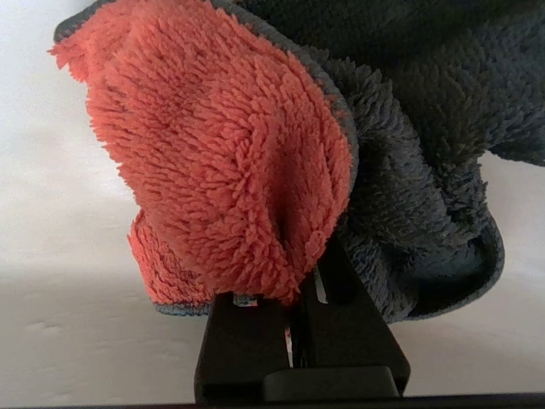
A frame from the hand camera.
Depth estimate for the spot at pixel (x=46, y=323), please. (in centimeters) ~15.6 cm
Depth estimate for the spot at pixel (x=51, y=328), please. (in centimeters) ~15.6 cm
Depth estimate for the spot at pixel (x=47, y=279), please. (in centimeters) ~15.6 cm
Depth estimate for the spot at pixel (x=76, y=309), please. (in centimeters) ~15.8 cm
